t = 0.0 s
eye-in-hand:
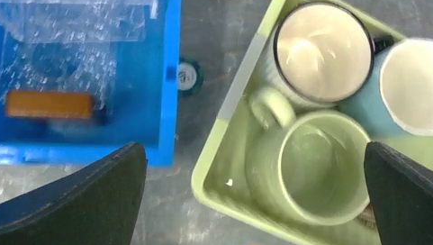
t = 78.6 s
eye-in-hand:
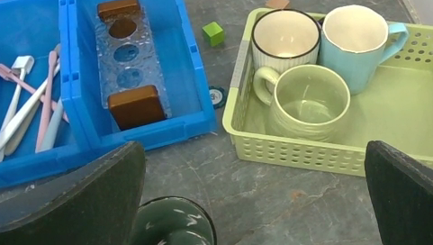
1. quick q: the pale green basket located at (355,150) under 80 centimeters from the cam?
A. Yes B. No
A
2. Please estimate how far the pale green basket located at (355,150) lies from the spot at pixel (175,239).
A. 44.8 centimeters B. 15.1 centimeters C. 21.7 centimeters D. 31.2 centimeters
C
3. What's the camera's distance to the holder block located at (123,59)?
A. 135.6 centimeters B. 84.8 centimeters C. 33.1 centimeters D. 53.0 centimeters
D
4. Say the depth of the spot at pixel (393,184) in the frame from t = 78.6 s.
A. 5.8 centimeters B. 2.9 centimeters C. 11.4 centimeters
C
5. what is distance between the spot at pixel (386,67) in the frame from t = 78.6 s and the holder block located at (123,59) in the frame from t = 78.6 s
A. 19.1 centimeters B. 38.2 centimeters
B
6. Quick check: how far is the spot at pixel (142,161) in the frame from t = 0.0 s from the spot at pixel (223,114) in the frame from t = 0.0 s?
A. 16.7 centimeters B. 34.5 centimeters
A
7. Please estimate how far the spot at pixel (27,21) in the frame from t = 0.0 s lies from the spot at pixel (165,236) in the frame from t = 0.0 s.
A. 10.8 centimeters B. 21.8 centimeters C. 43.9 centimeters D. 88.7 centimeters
B
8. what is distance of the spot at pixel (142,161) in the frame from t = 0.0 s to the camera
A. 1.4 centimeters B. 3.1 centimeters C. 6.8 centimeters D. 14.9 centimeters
D
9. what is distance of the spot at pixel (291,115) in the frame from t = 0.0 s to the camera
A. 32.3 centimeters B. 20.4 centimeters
A
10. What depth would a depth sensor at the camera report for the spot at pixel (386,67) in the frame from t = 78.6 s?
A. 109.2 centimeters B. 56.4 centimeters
B
